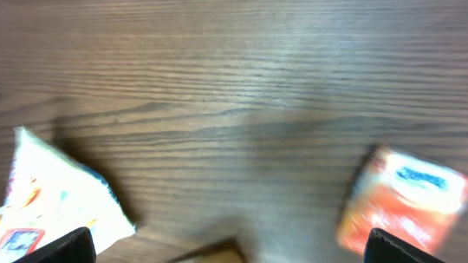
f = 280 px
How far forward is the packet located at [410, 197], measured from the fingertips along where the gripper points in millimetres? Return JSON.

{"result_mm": 78}

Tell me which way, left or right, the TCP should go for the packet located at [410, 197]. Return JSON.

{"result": "right"}

